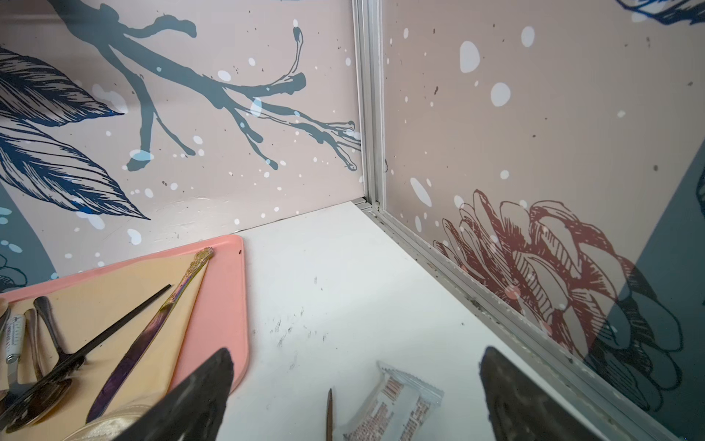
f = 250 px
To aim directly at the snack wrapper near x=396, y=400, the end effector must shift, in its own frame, down.
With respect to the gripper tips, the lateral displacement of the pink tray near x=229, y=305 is 15.1 cm to the left.
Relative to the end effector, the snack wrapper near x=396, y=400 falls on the right.
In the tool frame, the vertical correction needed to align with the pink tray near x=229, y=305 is 13.4 cm down.
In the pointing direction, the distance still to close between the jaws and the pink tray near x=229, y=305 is 16.0 cm.
